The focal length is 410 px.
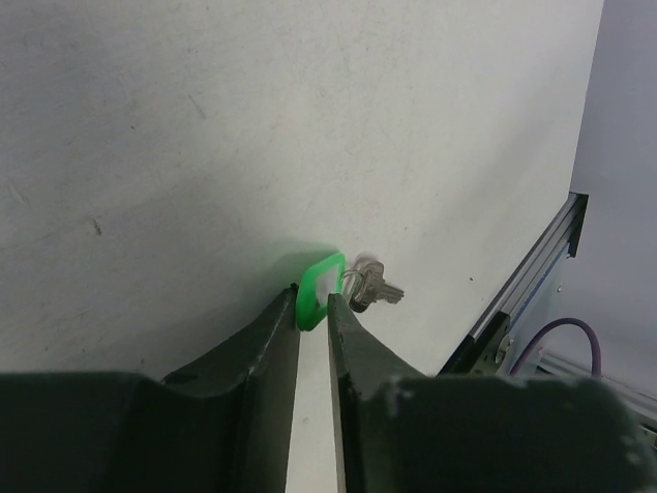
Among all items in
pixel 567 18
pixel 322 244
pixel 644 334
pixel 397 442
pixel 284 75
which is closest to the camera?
pixel 397 442

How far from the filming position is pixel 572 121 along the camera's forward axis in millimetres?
360

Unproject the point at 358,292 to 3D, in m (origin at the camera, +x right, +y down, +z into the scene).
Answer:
(0.013, 0.021, 0.182)

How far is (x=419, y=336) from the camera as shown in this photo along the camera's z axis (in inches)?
9.90

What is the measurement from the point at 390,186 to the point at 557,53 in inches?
7.84

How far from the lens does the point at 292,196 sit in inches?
5.46

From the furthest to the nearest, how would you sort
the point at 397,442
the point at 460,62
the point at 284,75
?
the point at 460,62 → the point at 284,75 → the point at 397,442

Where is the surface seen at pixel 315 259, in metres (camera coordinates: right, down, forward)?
(-0.005, 0.005, 0.157)

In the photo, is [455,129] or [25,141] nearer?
[25,141]

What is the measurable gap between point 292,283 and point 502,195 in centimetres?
19.7

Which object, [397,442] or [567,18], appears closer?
[397,442]

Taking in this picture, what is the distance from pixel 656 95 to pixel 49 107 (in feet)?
1.550

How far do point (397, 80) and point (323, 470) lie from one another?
0.195 meters

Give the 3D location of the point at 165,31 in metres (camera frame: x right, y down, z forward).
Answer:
(-0.038, -0.050, 0.094)

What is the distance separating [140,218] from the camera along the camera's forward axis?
10.2 cm

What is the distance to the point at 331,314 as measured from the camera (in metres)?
0.118

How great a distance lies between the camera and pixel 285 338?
11.1 centimetres

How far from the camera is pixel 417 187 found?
19.7 centimetres

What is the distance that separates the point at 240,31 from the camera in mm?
108

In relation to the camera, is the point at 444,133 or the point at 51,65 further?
the point at 444,133

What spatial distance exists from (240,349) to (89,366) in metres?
0.045

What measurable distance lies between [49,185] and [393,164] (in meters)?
0.128

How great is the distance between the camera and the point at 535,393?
0.107ft
